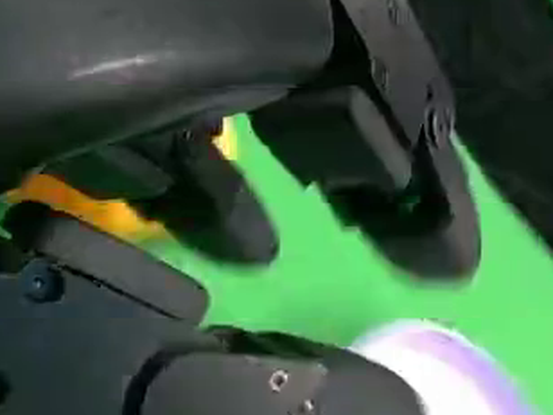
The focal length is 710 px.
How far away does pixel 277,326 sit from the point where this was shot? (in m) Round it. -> Estimated at 0.29m.
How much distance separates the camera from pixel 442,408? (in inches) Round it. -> Pixel 442,408 sits about 13in away.
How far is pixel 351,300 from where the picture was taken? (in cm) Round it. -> That's 34cm.
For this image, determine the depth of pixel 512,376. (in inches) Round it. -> 17in.
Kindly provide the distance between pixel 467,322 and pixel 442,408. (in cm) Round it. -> Roughly 10cm in a straight line.
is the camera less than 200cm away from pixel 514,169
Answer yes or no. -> Yes
